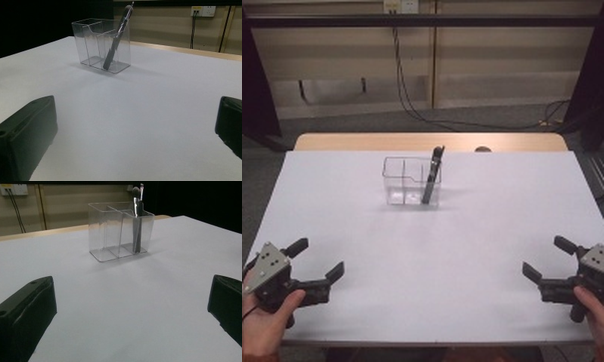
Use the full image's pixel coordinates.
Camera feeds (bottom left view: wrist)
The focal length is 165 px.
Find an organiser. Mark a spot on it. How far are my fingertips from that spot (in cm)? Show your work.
Where the fingertips would meet: at (129, 282), depth: about 11.4 cm
Organiser: at (113, 233), depth: about 30.6 cm
Ahead = object depth - fingertip depth = 30.6 - 11.4 = 19.2 cm
Right of the fingertips: about -1.4 cm
Down from the fingertips: about -7.9 cm
Straight-line distance = sqrt(ahead^2 + right^2 + down^2) = sqrt(19.2^2 + (-1.4)^2 + (-7.9)^2) = 20.8 cm
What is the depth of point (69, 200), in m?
1.453
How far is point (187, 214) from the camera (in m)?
1.229
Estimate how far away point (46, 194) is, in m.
1.328
